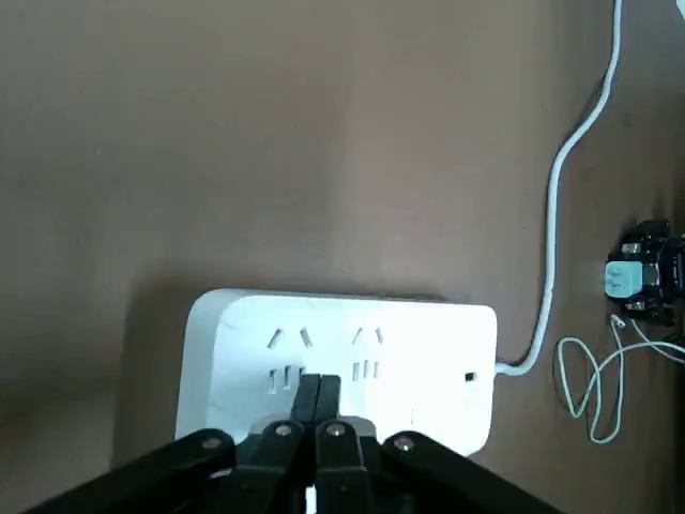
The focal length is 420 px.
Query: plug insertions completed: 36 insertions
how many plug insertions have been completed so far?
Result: 36 insertions have been completed.
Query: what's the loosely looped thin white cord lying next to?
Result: it's lying next to the black object with the pale blue part on the right.
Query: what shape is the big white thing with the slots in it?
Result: a rectangle with rounded corners
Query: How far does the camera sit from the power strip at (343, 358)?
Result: 6.7 in
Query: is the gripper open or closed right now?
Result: the gripper looks closed, with its fingers together.
